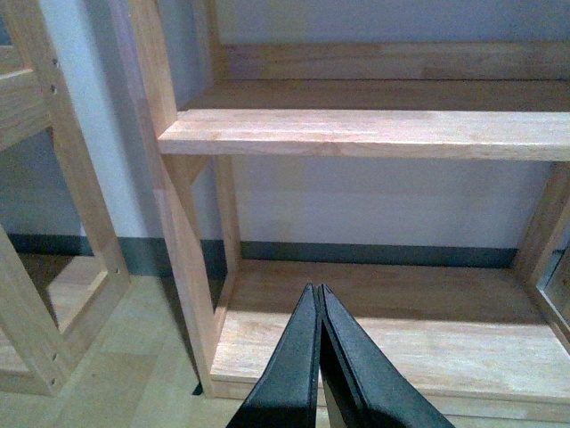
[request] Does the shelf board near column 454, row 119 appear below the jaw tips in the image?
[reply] No.
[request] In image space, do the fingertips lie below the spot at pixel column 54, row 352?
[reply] No.
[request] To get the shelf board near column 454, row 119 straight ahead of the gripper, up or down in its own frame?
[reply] In the gripper frame, the vertical direction toward the shelf board near column 454, row 119 is down.
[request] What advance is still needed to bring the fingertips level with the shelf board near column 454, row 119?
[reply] The forward distance from the fingertips along the gripper's axis to the shelf board near column 454, row 119 is 324 millimetres.
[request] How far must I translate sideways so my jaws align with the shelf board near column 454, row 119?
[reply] The left/right displacement of the shelf board near column 454, row 119 relative to the tool tip is 182 millimetres right.
